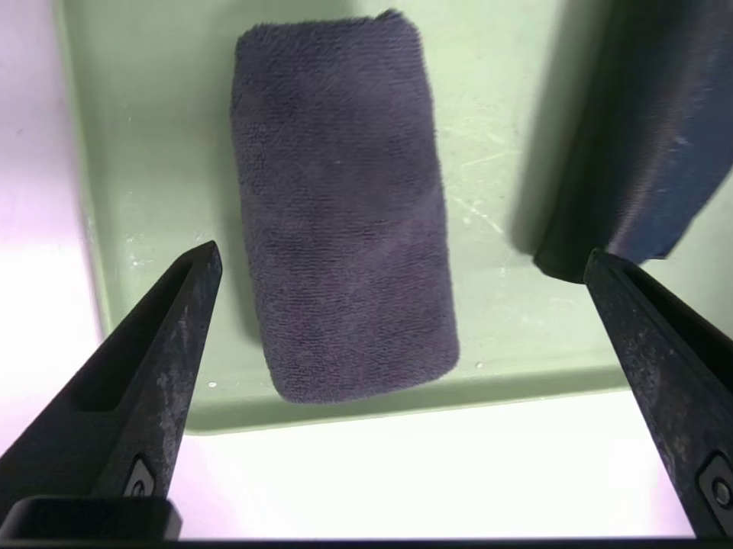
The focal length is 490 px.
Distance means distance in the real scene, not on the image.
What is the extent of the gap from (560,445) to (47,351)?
25.4 cm

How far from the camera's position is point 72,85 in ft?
0.53

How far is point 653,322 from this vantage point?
0.312 feet

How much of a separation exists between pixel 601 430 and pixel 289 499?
0.573ft

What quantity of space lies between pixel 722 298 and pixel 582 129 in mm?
142

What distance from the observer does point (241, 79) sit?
0.15m

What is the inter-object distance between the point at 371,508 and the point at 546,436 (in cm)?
10.2

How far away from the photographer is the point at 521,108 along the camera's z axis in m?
0.20

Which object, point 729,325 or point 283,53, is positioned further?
point 729,325

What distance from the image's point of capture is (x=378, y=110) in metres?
0.14

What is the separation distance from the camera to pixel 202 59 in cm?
16.4

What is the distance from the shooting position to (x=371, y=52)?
0.440 feet

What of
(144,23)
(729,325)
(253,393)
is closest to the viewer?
(144,23)

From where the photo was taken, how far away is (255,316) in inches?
7.91

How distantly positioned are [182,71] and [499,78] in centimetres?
11.6

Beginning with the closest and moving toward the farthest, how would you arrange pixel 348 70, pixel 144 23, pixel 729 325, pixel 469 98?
1. pixel 348 70
2. pixel 144 23
3. pixel 469 98
4. pixel 729 325

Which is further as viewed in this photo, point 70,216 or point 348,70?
point 70,216

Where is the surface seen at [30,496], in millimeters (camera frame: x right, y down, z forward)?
(-42, 28, 61)

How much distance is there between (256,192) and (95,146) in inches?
2.52

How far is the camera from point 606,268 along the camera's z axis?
117 millimetres

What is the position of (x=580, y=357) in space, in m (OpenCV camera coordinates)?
(0.108, 0.042, 0.249)

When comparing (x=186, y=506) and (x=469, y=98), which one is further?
(x=186, y=506)

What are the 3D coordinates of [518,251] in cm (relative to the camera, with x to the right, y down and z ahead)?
(6.7, -1.0, 21.8)
